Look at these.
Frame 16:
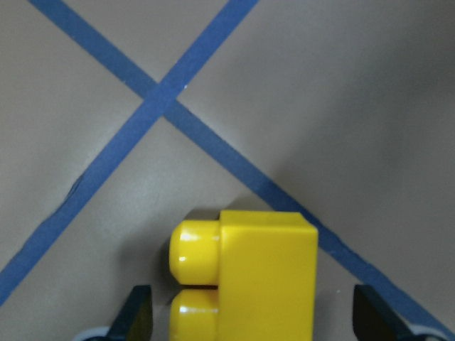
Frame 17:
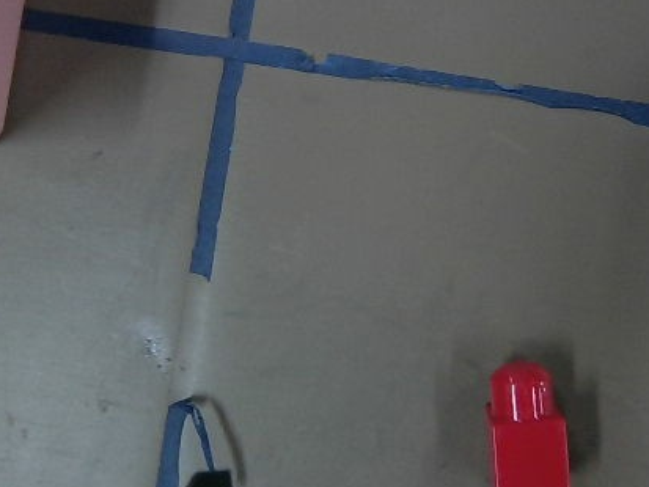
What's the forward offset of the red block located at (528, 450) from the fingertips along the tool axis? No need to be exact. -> 0.14 m
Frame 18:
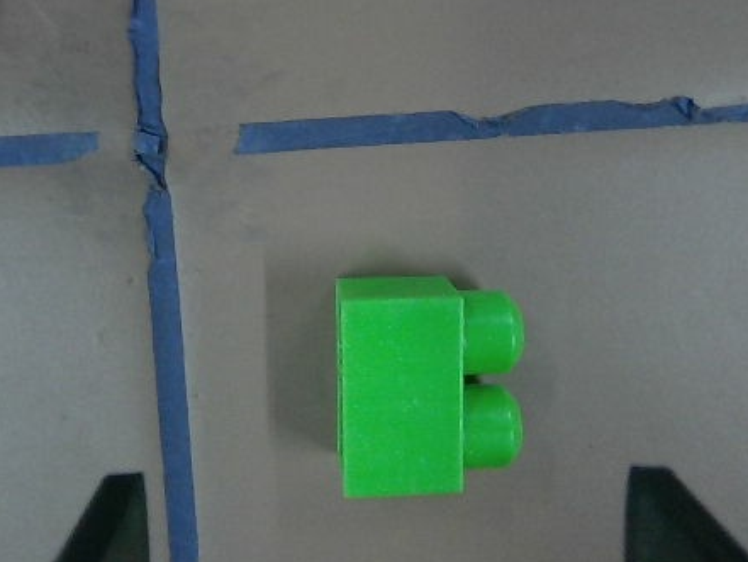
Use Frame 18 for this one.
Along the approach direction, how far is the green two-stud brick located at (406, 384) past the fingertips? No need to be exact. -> 0.08 m
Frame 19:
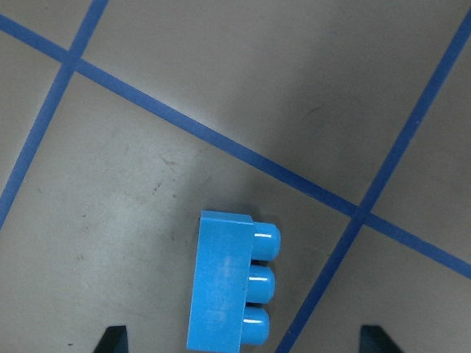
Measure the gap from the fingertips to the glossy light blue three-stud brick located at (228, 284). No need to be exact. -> 0.10 m
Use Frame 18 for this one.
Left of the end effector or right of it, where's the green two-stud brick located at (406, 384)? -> right
